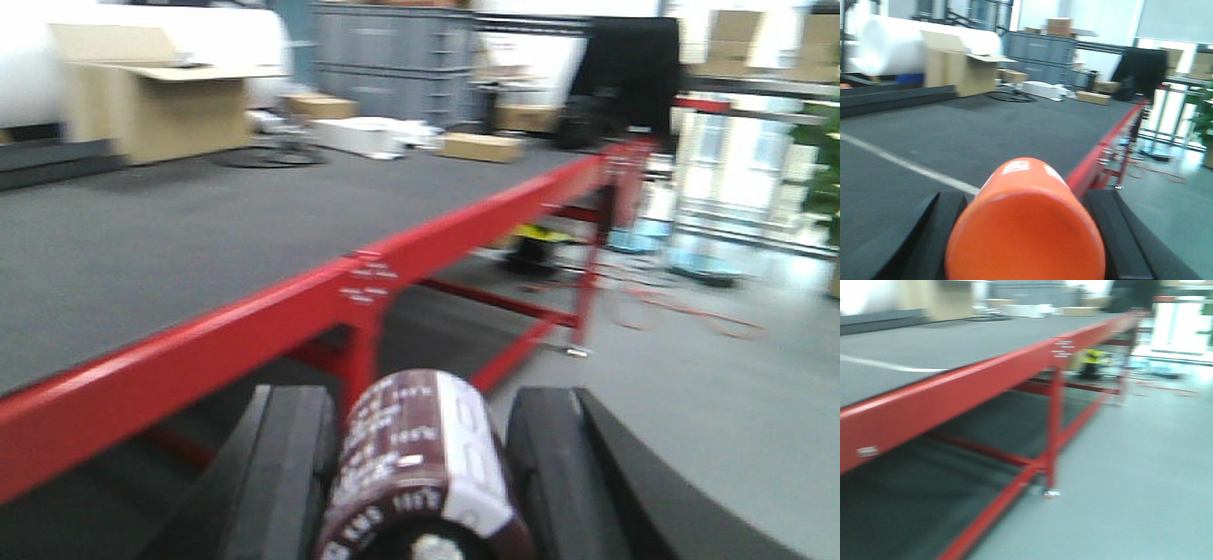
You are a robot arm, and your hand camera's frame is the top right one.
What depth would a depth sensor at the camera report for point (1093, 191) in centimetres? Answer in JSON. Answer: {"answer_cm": 11.3}
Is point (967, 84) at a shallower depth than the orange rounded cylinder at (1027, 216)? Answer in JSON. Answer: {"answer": false}
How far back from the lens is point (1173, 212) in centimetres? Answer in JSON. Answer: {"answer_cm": 228.9}
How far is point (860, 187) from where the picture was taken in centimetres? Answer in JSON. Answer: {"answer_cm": 66.5}
